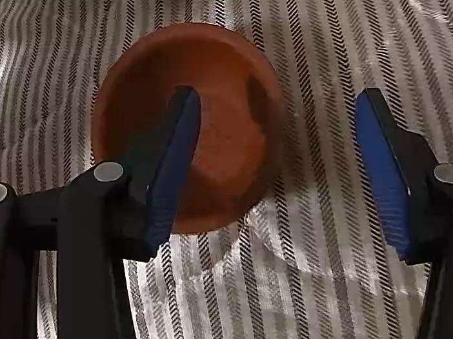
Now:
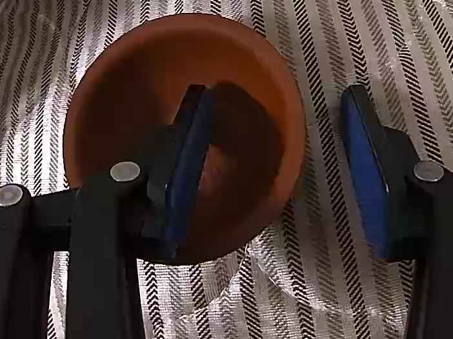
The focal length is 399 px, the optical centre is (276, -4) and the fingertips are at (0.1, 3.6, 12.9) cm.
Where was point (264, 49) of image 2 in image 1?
[256, 55]
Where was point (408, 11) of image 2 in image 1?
[387, 14]
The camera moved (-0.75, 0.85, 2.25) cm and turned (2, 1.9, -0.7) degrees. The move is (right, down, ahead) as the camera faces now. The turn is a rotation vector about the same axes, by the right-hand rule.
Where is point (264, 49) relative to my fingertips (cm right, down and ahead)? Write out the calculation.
Match in image 1: (256, 55)
Lens distortion: small
Without the rotation = (256, 55) rotated by (-2, -1.9, 0.7) degrees = (242, 69)
Parallax in x = 242 - 264 = -22 px
Pixels from centre = 242 - 276 = -34 px
Depth = (focal length * move right - pixels from centre * move ahead) / parallax = (399 * (-0.75) - (-34) * 2.25) / (-22) = (-299.25 - (-76.5)) / (-22) = -222.75 / (-22) = 10.1 cm
Right of the camera = (x - centre x) * depth / focal length = (264 - 276) * 10.1 / 399 = -0.3 cm
Down from the camera = (y - centre y) * depth / focal length = (49 - (-4)) * 10.1 / 399 = 1.3 cm
Offset = (right, down, depth) - fingertips = (-0.3, 1.3, 10.1) - (0.1, 3.6, 12.9) = (-0.4, -2.3, -2.8) cm
If I closed now, would that point be between the fingertips? no
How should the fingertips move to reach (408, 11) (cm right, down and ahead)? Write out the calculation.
Match in image 1: (387, 14)
Lens distortion: small
Without the rotation = (387, 14) rotated by (-2, -1.9, 0.7) degrees = (373, 29)
Parallax in x = 373 - 408 = -35 px
Pixels from centre = 373 - 276 = 97 px
Depth = (focal length * move right - pixels from centre * move ahead) / parallax = (399 * (-0.75) - 97 * 2.25) / (-35) = (-299.25 - 218.25) / (-35) = -517.5 / (-35) = 14.8 cm
Right of the camera: about 5.1 cm
Down from the camera: about 0.6 cm
Offset = (right, down, depth) - fingertips = (5.1, 0.6, 14.8) - (0.1, 3.6, 12.9) = (5.0, -3.0, 1.9) cm
If I closed now, would that point be between the fingertips? no
